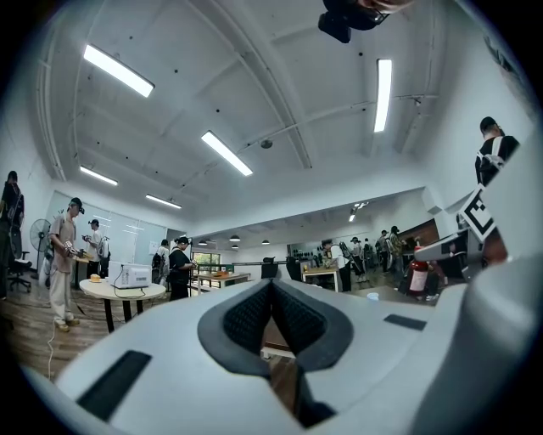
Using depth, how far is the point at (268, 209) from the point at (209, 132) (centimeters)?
241.5 centimeters
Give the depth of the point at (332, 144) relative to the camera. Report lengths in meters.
Looks like 2.693 meters.
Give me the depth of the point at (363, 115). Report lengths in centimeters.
184.9 centimeters.
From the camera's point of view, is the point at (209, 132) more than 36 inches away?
yes
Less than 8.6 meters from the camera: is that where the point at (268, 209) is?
yes
